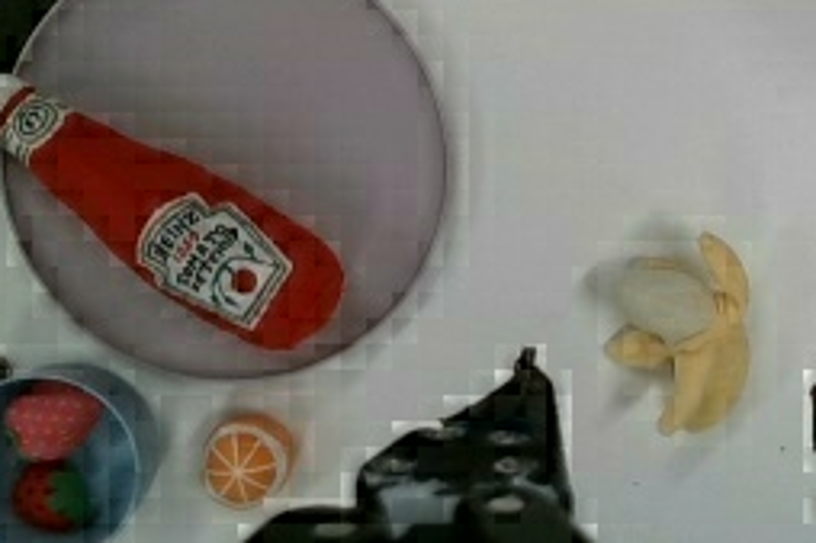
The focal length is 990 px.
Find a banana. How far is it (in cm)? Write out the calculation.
Pixel: (685, 329)
Edges: (614, 335), (742, 330)
Span in the image = √((742 − 614)² + (335 − 330)²) = 128 px
True span ≈ 7.4 cm
Distance = focal length × true span / span in the image = 990 × 7.4 / 128 = 57.2 cm
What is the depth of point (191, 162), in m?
0.544
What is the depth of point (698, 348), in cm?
57.1
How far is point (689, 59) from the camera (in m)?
0.591
